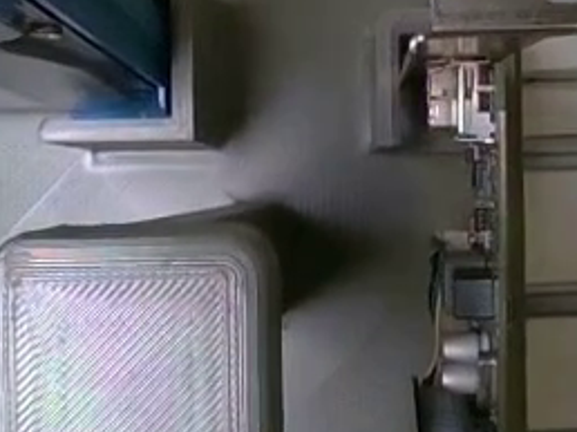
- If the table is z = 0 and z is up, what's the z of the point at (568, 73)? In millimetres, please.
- approx. 0 mm
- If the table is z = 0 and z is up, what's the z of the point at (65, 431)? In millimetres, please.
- approx. 149 mm
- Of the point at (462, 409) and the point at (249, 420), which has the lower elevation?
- the point at (462, 409)
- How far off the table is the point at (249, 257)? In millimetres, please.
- approx. 147 mm
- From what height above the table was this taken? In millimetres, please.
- approx. 236 mm
